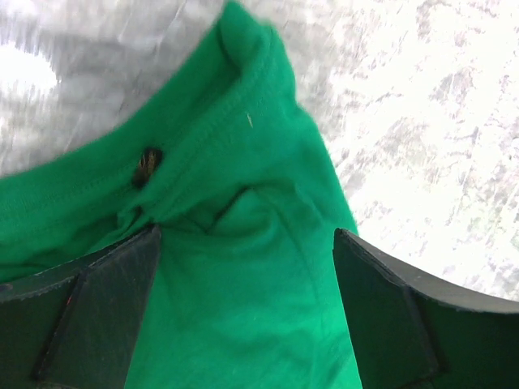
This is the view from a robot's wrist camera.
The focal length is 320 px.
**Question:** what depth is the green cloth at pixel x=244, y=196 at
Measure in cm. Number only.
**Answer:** 16.2

